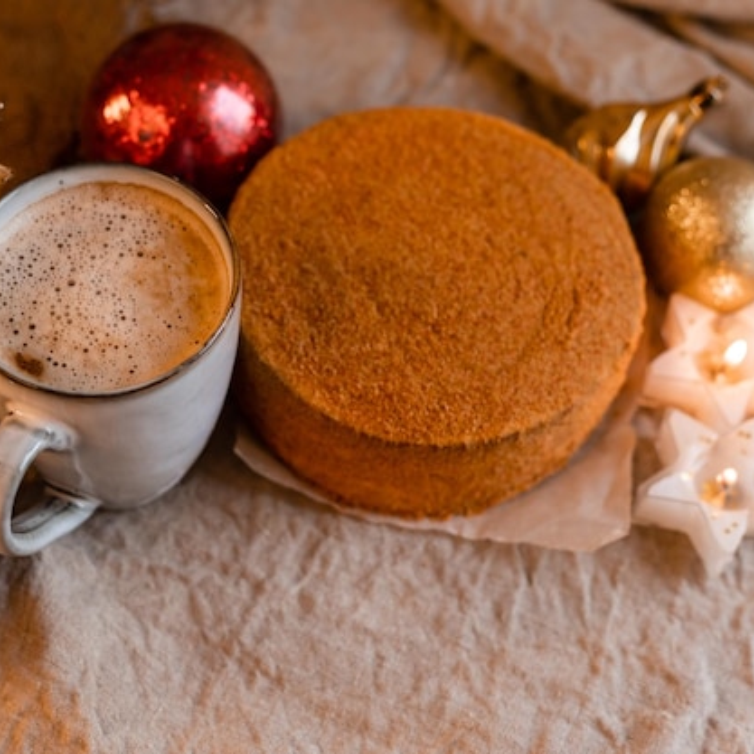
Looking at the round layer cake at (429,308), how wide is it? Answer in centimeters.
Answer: Around 14 cm, I'd say.
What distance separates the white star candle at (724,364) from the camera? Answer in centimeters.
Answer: Looks like 61 cm.
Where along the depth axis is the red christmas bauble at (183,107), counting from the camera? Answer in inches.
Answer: The camera is 24 in from the red christmas bauble at (183,107).
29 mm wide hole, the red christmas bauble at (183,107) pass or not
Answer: No
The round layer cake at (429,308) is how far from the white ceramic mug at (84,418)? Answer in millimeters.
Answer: About 136 mm, straight-line.
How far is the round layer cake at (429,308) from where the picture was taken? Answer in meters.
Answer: Around 0.58 m.
